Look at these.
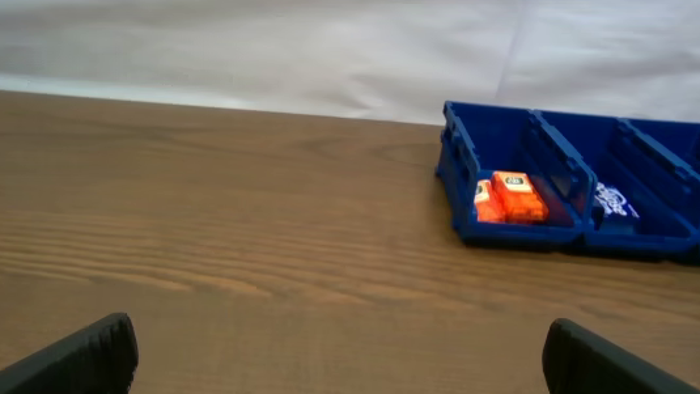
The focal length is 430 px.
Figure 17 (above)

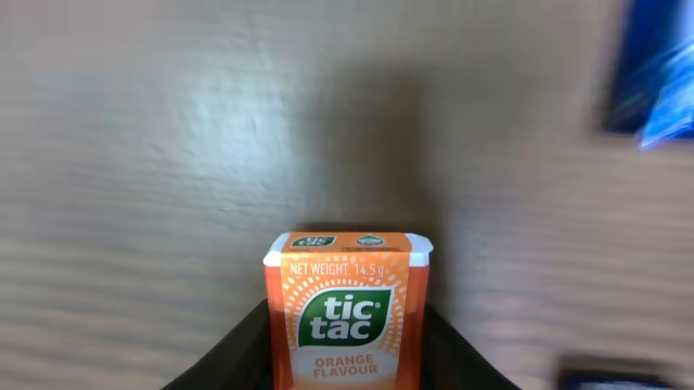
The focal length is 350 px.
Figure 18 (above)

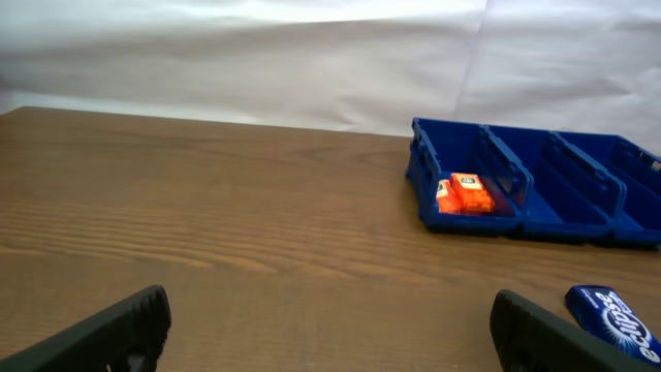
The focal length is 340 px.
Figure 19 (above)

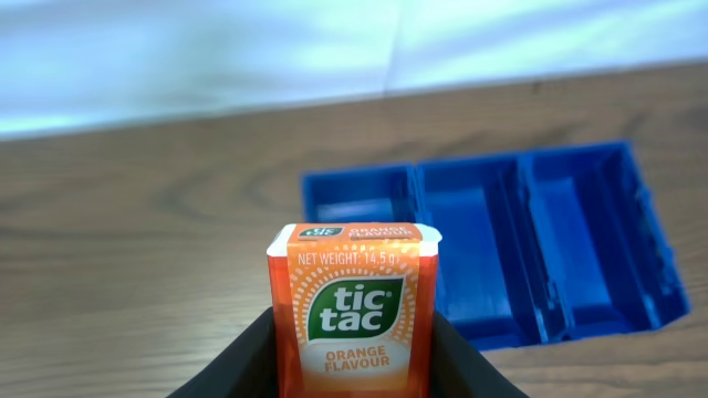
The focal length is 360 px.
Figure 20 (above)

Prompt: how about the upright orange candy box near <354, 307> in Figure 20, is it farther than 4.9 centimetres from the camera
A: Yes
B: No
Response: A

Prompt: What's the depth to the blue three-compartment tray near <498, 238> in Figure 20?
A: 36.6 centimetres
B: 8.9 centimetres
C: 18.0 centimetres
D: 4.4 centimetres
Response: A

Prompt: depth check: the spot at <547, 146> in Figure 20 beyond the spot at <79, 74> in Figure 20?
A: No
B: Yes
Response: B

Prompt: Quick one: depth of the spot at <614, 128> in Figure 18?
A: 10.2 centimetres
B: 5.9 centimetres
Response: A

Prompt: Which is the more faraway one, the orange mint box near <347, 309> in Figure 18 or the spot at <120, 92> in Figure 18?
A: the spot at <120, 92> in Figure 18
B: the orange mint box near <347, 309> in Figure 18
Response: A

